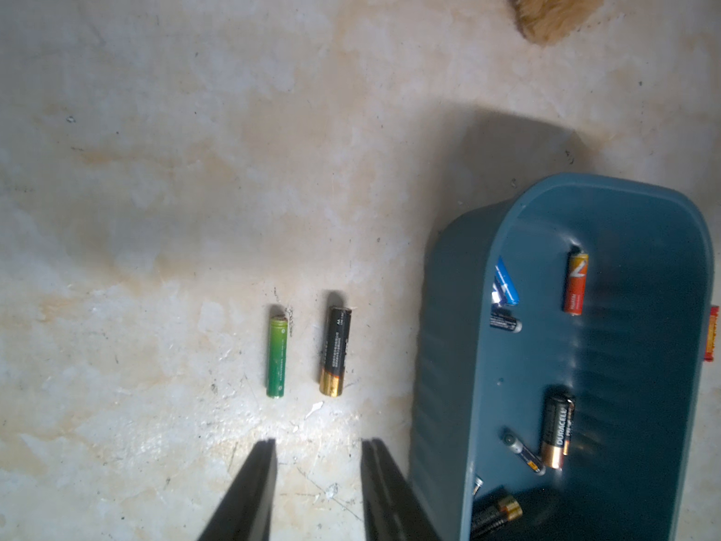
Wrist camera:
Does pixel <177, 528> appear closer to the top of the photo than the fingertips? Nope.
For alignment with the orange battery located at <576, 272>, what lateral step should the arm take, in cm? 18.5 centimeters to the right to line up with the orange battery located at <576, 272>.
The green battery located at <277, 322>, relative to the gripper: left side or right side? I'm going with left.
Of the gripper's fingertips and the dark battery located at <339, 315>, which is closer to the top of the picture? The dark battery located at <339, 315> is closer to the top edge than the gripper's fingertips.
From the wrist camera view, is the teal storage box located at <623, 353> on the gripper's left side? nope
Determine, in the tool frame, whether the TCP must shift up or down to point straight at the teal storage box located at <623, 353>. In the gripper's frame, the vertical direction toward the teal storage box located at <623, 353> is down.
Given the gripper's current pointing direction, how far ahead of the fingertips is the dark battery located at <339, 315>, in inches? Close to 3.5 inches.
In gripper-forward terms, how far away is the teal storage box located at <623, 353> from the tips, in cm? It's 11.2 centimeters.
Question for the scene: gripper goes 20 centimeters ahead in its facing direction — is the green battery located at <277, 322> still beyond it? nope
